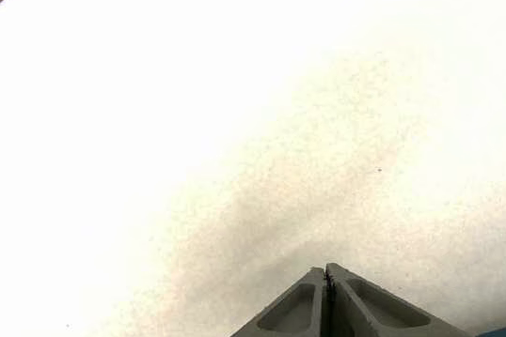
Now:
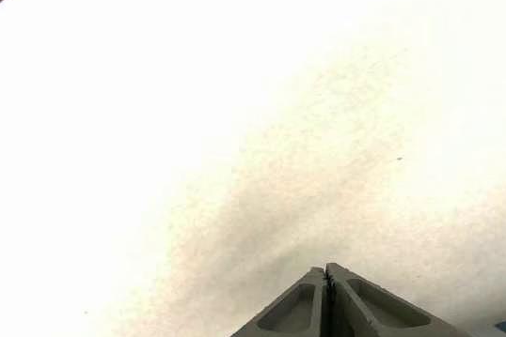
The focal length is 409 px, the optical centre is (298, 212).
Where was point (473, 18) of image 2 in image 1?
[452, 30]
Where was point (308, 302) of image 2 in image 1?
on the gripper
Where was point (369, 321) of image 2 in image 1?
on the gripper
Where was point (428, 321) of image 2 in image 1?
on the gripper
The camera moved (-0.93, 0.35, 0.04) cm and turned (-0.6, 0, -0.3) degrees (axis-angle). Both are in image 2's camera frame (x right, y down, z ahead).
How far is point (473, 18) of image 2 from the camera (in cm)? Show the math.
In image 1: (452, 30)
Lens distortion: small
Without the rotation = (452, 30) rotated by (0.6, 0, 0.3) degrees = (454, 26)
Shift in x = 454 − 473 = -19 px
Pixels from centre = 454 − 298 = 156 px
Depth = (focal length × move right − pixels from centre × move ahead) / shift = (409 × (-0.93) − 156 × 0.04) / (-19) = (-380.37 − 6.24) / (-19) = -386.61 / (-19) = 20.3 cm
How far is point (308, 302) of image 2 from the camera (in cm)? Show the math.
In image 1: it moves with the camera, so can't triangulate
Estimated depth ≈ 10.6 cm
